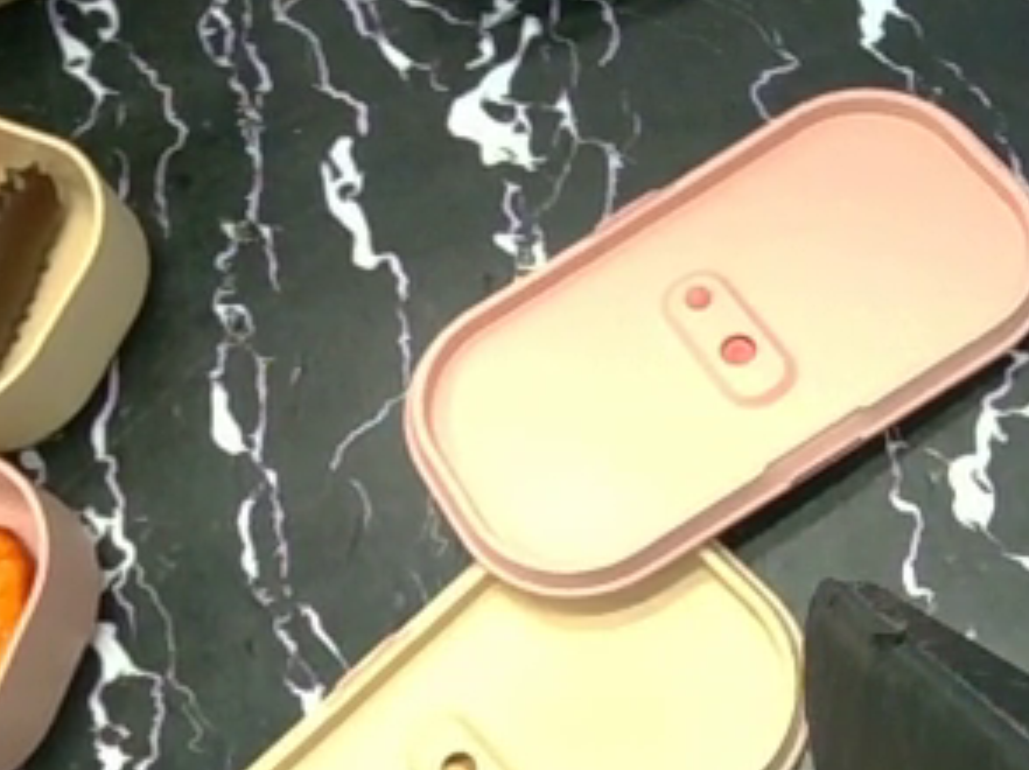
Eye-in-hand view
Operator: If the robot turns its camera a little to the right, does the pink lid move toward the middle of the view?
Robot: yes
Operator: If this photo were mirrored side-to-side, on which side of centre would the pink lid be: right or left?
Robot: left
